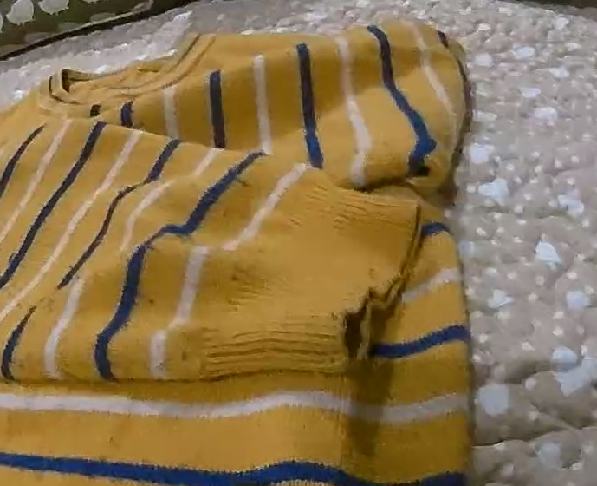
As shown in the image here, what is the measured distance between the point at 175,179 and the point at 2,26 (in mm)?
512

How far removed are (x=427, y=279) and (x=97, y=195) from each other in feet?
0.452

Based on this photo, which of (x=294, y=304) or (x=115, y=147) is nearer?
(x=294, y=304)

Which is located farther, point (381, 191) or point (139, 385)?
point (381, 191)

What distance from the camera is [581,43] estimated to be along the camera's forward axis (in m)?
0.310

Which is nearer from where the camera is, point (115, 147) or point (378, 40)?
point (115, 147)

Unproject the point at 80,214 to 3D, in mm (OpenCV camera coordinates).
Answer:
(-90, -15, 208)

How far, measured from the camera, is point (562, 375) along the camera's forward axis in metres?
0.139

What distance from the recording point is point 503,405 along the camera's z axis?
13.4cm

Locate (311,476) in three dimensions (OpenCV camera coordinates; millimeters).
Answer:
(3, 52, 111)

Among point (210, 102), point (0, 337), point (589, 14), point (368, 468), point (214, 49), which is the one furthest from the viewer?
point (589, 14)

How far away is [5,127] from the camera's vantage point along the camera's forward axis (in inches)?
13.26

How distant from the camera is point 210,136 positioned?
0.244 metres

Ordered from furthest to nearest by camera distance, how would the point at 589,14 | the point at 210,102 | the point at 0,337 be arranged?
the point at 589,14, the point at 210,102, the point at 0,337

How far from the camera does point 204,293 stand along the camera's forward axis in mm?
156

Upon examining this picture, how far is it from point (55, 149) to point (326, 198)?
14.2cm

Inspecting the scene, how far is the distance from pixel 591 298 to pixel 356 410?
0.304 ft

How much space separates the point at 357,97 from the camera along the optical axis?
248mm

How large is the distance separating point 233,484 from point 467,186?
151mm

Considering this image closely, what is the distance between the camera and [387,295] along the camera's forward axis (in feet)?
0.509

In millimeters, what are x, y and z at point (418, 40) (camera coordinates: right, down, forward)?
(62, -112, 268)

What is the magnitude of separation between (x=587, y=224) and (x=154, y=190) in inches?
6.46

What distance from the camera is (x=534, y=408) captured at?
0.133 meters
